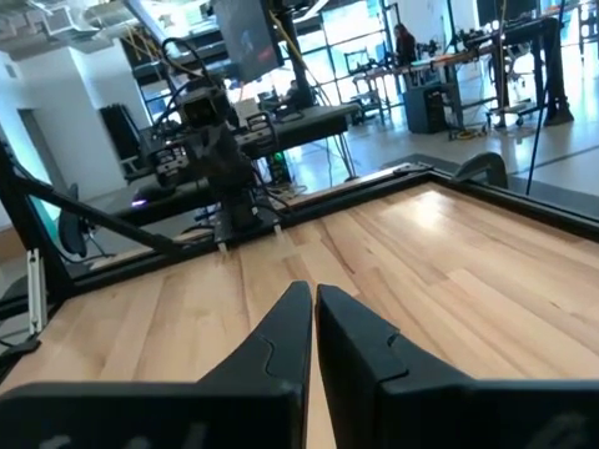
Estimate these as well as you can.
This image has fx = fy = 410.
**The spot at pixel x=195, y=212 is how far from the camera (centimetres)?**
104.9 centimetres

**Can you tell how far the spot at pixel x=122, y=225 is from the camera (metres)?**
0.713 metres

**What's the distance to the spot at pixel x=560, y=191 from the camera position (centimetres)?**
278.3 centimetres

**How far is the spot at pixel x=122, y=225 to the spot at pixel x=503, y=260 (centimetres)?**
60.5 centimetres

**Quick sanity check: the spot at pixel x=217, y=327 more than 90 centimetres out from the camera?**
no

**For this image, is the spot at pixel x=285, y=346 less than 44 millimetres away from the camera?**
no

